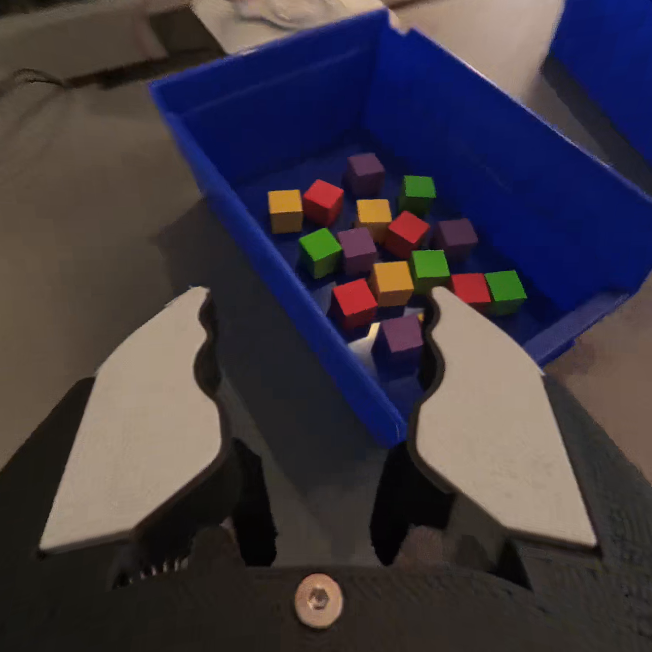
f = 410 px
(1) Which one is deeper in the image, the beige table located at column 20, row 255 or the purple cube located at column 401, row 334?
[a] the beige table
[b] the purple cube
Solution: a
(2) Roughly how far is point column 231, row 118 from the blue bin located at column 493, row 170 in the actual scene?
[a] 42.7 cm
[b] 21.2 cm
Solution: b
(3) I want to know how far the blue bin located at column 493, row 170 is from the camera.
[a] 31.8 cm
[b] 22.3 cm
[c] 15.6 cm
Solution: a
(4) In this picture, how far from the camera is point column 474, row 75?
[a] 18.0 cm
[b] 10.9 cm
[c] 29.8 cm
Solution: c
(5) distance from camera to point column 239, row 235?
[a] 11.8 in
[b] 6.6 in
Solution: a
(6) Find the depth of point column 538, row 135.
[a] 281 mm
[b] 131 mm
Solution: a
